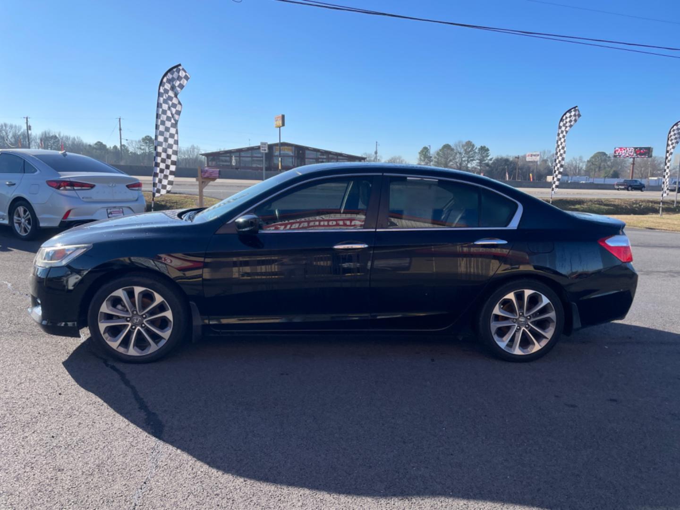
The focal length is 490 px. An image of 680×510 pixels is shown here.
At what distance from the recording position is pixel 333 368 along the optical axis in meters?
3.85

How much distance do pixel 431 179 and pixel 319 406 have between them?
206 centimetres

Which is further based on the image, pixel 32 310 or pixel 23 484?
pixel 32 310

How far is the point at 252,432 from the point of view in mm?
2912

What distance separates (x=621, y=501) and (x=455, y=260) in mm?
1983

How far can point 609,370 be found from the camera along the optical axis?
3990 millimetres

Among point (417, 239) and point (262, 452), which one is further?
point (417, 239)

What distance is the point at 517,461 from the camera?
2719mm

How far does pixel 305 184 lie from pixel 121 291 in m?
1.63

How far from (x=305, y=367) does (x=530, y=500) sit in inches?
74.9

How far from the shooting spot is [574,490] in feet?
8.15

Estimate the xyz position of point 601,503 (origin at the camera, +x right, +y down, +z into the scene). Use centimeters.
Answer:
(127, 120, 238)

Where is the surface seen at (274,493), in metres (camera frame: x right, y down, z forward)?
(-0.32, 1.16, 2.39)

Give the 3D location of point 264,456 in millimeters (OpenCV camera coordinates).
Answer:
(-415, 1102, 2688)

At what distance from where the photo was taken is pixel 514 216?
161 inches

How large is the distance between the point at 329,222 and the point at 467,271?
1.17m

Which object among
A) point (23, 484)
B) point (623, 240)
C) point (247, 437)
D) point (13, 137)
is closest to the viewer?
point (23, 484)

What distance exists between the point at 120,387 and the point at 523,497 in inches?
104

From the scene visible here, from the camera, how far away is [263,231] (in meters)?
3.83

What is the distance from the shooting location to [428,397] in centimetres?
342

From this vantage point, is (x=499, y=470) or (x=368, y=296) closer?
(x=499, y=470)

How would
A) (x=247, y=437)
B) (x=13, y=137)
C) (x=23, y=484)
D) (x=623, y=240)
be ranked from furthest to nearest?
(x=13, y=137) > (x=623, y=240) > (x=247, y=437) > (x=23, y=484)

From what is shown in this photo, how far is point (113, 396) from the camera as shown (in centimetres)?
329
